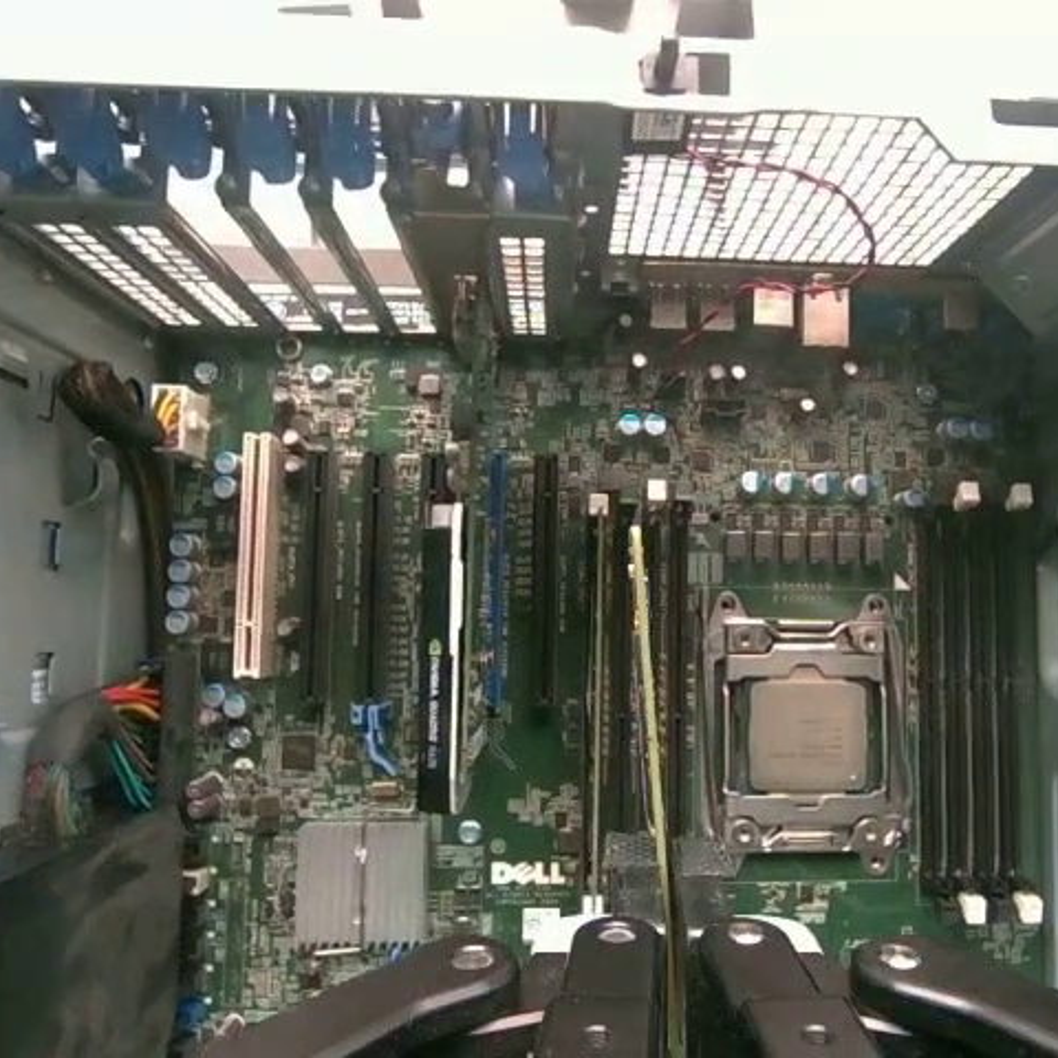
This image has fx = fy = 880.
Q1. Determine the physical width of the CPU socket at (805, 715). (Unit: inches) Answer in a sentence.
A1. The span of the CPU socket at (805, 715) from edge to edge is 2.8in.

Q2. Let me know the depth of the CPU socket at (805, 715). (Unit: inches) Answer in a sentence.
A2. From the lens, the CPU socket at (805, 715) is about 12.4in away.

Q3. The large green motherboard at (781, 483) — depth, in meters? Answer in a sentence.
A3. Seen from the camera, the large green motherboard at (781, 483) lies at a depth of 0.322m.

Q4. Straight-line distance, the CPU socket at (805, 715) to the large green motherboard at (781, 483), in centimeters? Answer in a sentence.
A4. The Euclidean distance from the CPU socket at (805, 715) to the large green motherboard at (781, 483) measures 8.5cm.

